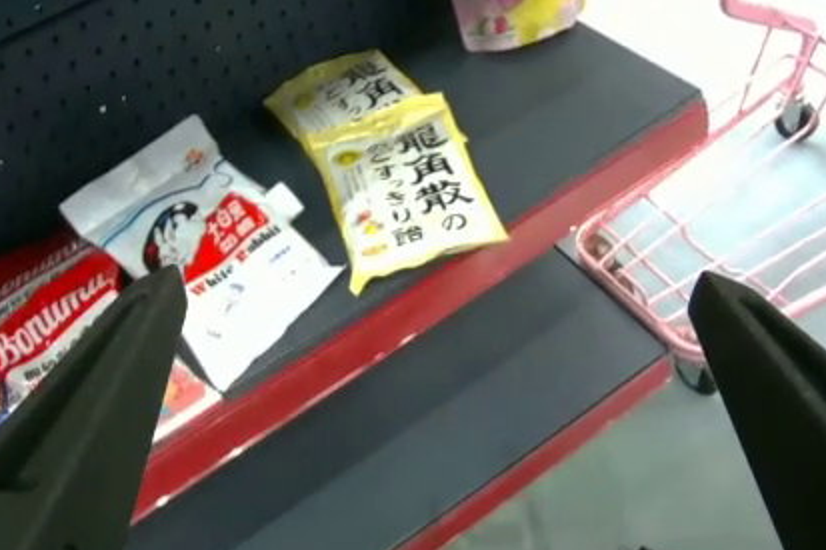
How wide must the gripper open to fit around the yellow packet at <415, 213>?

approx. 12.6cm

